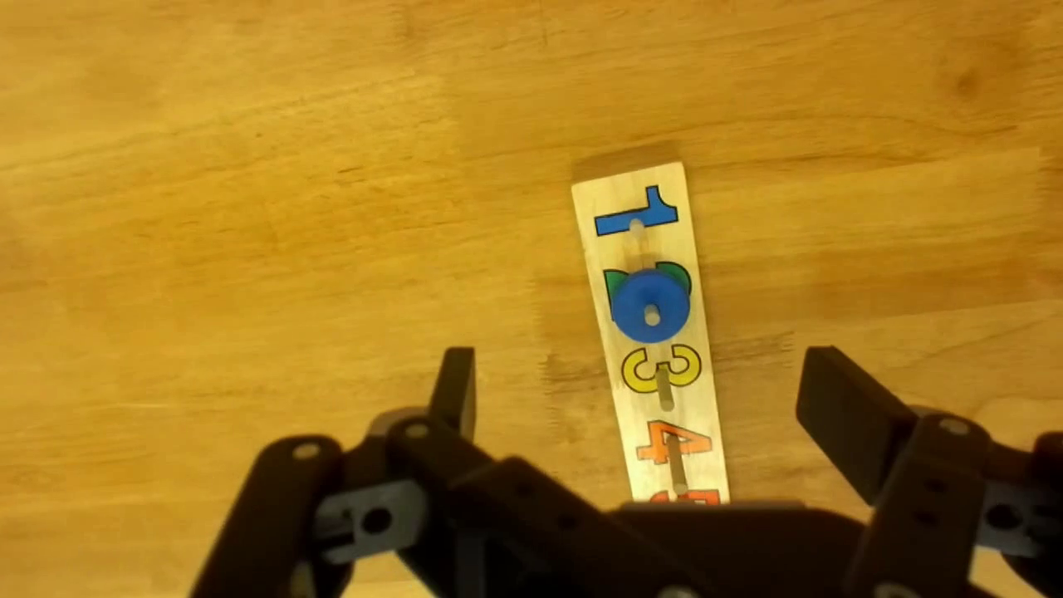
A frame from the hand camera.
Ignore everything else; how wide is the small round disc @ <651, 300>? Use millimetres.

approx. 37 millimetres

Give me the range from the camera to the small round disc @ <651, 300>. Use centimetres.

approx. 29.7 centimetres

